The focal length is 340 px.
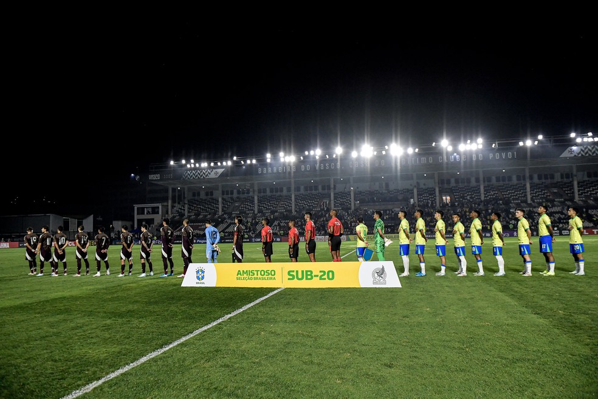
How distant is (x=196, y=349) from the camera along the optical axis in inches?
175

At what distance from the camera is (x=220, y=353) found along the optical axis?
430 cm

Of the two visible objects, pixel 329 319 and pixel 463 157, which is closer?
pixel 329 319

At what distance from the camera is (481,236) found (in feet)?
35.9

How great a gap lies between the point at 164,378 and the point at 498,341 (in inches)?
167

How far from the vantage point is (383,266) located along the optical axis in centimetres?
874

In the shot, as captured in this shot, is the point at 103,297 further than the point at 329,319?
Yes

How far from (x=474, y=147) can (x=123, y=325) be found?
147ft

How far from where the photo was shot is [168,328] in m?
5.51

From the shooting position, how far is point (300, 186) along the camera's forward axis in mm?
57188

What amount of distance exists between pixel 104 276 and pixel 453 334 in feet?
41.1

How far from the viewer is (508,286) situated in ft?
28.6

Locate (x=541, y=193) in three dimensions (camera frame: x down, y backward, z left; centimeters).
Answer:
(-81, -4722, -3383)

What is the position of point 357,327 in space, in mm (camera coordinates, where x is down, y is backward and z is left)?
(2013, -5320, -923)

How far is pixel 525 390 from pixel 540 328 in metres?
2.43

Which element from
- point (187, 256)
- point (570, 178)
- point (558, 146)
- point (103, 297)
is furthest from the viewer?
point (570, 178)

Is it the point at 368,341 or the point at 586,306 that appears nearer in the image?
the point at 368,341

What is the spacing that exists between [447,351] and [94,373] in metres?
4.15

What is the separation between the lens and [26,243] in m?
14.4

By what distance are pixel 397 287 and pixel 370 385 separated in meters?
5.63

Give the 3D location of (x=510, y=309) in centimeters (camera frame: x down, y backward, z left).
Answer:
(205, -631, -394)

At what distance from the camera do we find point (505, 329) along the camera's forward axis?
5.09 m

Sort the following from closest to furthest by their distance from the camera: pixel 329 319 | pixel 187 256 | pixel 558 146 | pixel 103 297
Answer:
1. pixel 329 319
2. pixel 103 297
3. pixel 187 256
4. pixel 558 146
